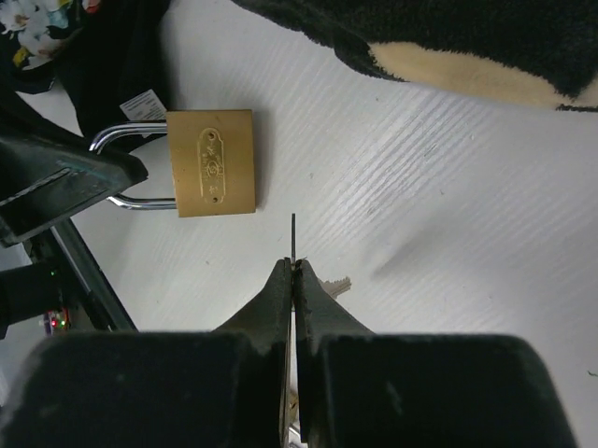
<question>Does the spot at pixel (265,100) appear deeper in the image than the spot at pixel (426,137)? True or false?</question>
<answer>true</answer>
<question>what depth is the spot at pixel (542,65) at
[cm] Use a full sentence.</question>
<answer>From the look of it, the spot at pixel (542,65) is 9.8 centimetres from the camera.</answer>
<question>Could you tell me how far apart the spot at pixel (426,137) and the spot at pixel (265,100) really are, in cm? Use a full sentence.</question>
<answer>distance from the spot at pixel (426,137) to the spot at pixel (265,100) is roughly 10.4 centimetres</answer>
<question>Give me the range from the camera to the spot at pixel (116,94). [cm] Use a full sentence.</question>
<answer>The estimated depth of the spot at pixel (116,94) from the camera is 26.4 centimetres.</answer>
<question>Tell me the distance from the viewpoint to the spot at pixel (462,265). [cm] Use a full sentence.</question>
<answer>Along the camera's viewing axis, the spot at pixel (462,265) is 17.8 centimetres out.</answer>
